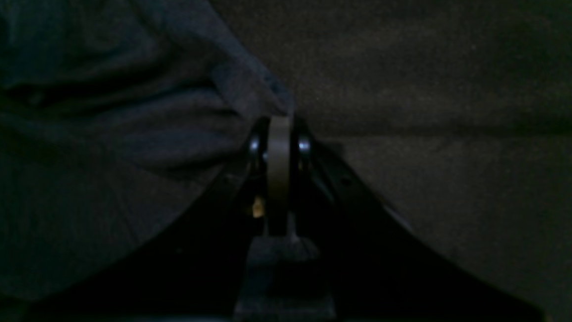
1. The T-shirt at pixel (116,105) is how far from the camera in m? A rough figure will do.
0.13 metres
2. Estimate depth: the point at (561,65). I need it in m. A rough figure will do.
0.14 metres
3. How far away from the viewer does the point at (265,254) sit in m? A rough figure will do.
0.15 metres
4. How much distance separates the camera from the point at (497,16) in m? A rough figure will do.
0.14 metres
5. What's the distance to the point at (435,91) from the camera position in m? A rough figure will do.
0.14 metres
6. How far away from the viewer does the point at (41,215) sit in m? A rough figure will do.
0.14 metres
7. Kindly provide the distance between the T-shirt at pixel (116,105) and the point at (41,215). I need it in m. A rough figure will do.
0.07 metres
